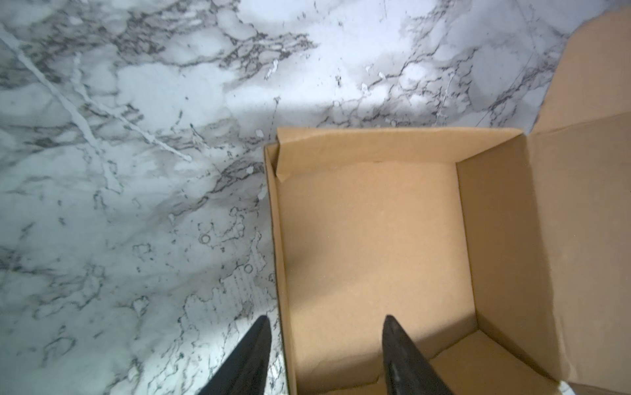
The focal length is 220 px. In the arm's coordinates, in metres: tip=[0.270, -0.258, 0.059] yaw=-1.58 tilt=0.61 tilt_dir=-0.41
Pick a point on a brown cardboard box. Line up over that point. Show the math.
Brown cardboard box: at (465, 231)
Where the gripper would land: (301, 294)
Error right in the image ≈ 0.135 m
Error up in the image ≈ 0.036 m
Image right, in the arm's axes = (cos(yaw), sin(yaw)) = (cos(-1.58), sin(-1.58)) = (-0.009, -1.000)
Image up, in the arm's axes = (-sin(yaw), cos(yaw)) = (1.000, -0.009)
Move = error right × image right + error up × image up = 0.135 × (-0.009, -1.000) + 0.036 × (1.000, -0.009) = (0.035, -0.135) m
New position = tip + move = (0.270, -0.258) + (0.035, -0.135) = (0.305, -0.393) m
Length of the move = √(0.035² + (-0.135)²) = 0.139 m
Lined up already (within 0.02 m)? 0.139 ≥ 0.02, so no
